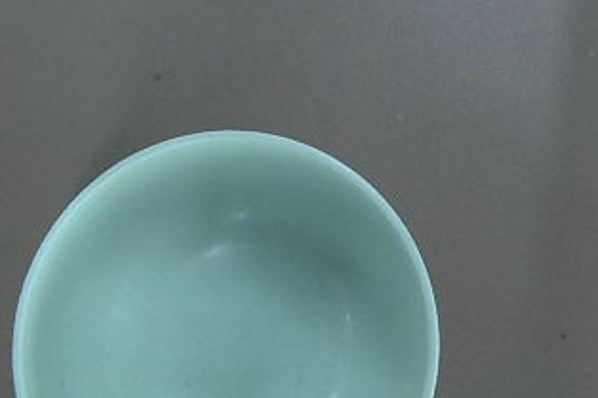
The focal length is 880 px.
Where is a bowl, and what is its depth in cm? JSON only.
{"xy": [229, 320], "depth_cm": 33.0}
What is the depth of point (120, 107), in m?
0.352
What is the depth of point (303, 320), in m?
0.330
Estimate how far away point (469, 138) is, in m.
0.349
